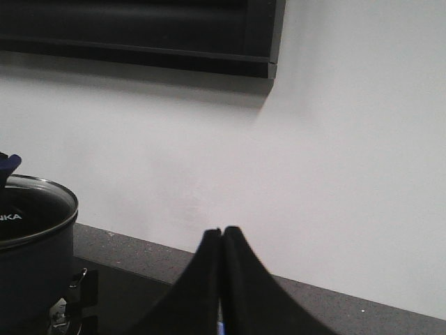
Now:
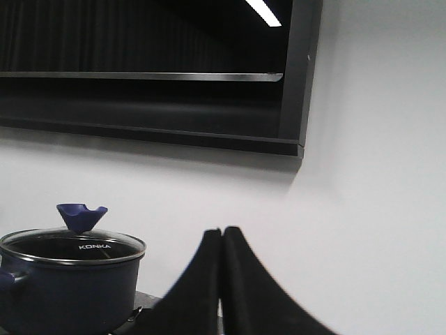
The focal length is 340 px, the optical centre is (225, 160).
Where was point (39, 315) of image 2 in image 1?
out of view
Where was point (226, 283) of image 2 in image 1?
on the gripper
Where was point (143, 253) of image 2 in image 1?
[75, 214]
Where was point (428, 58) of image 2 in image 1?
out of view
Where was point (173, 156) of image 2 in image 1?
[118, 76]
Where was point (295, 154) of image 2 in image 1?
[265, 76]
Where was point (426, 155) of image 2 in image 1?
[422, 71]
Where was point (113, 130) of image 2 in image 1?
[35, 44]
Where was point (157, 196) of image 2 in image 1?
[105, 125]
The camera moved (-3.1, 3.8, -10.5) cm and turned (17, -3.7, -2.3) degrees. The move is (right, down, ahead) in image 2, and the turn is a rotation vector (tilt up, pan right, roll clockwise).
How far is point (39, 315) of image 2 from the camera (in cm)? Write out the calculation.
Same point in image 1: out of view, so can't triangulate
Estimated depth ~ 35.8 cm
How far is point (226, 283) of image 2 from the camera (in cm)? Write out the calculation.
Same point in image 1: it moves with the camera, so can't triangulate
Estimated depth ~ 8.9 cm
